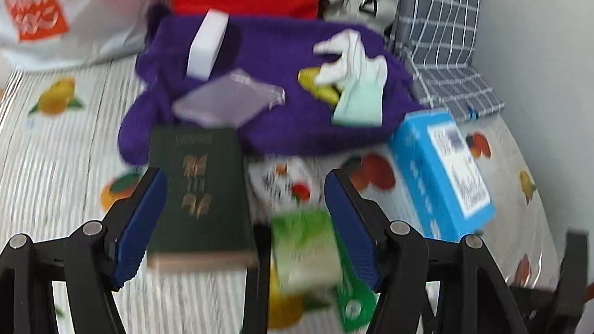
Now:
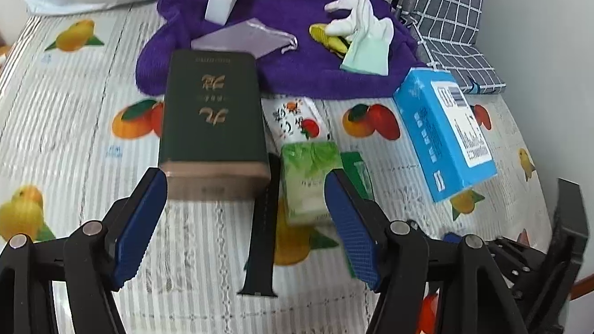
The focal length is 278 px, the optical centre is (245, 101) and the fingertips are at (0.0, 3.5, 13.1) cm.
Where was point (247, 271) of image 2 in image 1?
out of view
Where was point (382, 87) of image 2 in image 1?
[375, 137]
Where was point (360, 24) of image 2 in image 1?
[351, 70]
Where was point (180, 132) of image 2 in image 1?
[165, 221]
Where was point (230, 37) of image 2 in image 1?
[214, 97]
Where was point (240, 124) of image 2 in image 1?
[224, 212]
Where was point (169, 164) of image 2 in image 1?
[157, 253]
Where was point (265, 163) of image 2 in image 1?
[251, 249]
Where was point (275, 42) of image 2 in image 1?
[262, 100]
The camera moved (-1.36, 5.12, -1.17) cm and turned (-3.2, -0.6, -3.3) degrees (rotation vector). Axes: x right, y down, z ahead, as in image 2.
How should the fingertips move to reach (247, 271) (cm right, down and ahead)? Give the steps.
Same point in image 1: out of view, so can't triangulate
Estimated depth ≈ 19.3 cm
Right of the camera ≈ 0.1 cm
Down from the camera ≈ 13.7 cm
Offset = (right, down, depth) - fingertips = (0.1, 13.7, 19.3) - (0.0, 3.5, 13.1) = (0.1, 10.2, 6.2) cm
Between the fingers? no
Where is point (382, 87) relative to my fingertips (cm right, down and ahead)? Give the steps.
Same point in image 1: (375, 137)
Lens distortion: too large to triangulate
Estimated depth ≈ 31.4 cm
Right of the camera ≈ 16.9 cm
Down from the camera ≈ -1.8 cm
Offset = (right, down, depth) - fingertips = (16.9, -1.8, 31.4) - (0.0, 3.5, 13.1) = (16.9, -5.3, 18.3) cm
Between the fingers? no
